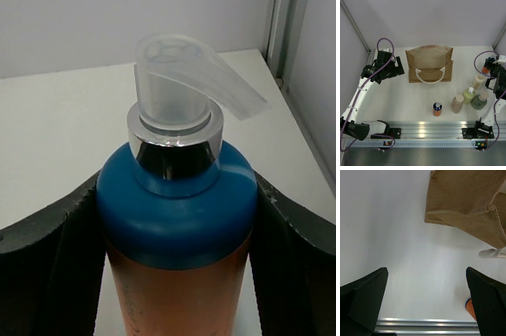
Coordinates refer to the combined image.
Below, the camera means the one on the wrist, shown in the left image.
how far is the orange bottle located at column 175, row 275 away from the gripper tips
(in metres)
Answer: 0.052 m
